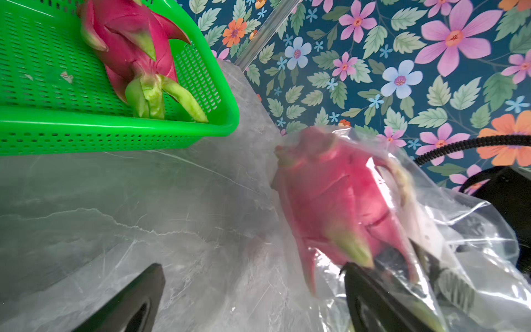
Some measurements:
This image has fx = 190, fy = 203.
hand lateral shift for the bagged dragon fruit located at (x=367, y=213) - 84 millimeters to the right
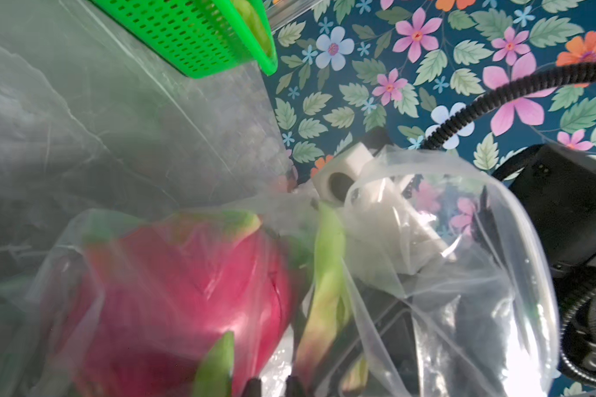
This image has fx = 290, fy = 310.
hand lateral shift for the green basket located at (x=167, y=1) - 88 millimeters to the left
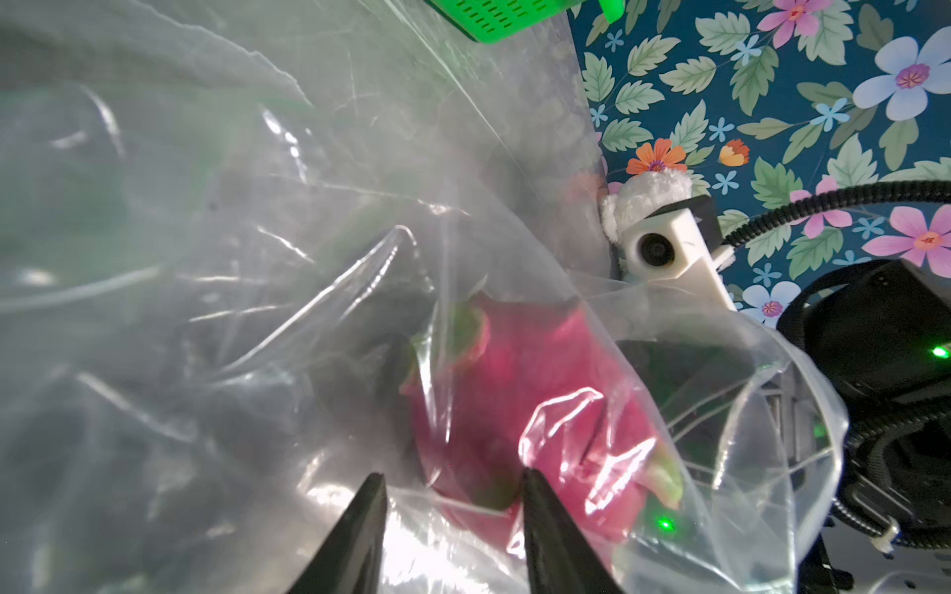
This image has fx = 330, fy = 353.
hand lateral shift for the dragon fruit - 22 millimeters to the right
